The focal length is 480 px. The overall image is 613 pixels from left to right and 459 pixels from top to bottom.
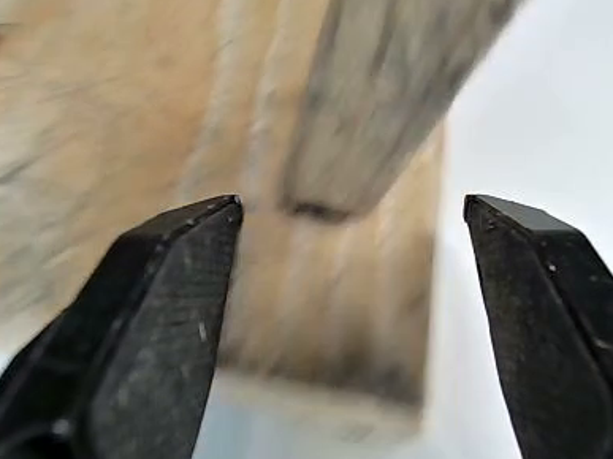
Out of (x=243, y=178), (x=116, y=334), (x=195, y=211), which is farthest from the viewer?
(x=243, y=178)

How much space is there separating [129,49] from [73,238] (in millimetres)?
61

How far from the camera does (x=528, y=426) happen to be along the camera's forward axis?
0.07 m

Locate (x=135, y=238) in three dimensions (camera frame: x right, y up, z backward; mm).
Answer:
(-25, -1, -72)

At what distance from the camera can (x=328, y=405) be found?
8.9 cm

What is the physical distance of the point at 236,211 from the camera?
0.301 ft

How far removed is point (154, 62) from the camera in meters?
0.13

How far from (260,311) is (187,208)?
2.6 cm

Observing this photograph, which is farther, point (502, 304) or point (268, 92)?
point (268, 92)

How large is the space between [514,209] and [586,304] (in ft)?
0.08

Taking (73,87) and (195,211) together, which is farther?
(73,87)

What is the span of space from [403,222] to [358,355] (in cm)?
3.1

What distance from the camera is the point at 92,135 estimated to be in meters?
0.12

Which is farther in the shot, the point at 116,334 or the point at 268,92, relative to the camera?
the point at 268,92

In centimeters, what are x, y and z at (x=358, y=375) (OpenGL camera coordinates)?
(1.0, -2.7, -9.0)

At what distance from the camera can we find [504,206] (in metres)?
0.08

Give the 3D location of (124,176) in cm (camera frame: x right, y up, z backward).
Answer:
(-4.2, 1.2, -11.4)

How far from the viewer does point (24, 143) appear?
0.384 feet

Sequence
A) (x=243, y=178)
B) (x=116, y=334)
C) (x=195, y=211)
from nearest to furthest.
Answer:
(x=116, y=334)
(x=195, y=211)
(x=243, y=178)

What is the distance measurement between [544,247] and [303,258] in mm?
51

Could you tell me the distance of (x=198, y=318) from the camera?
81 millimetres

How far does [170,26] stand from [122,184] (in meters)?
0.06

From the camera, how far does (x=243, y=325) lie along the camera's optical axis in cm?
9.7
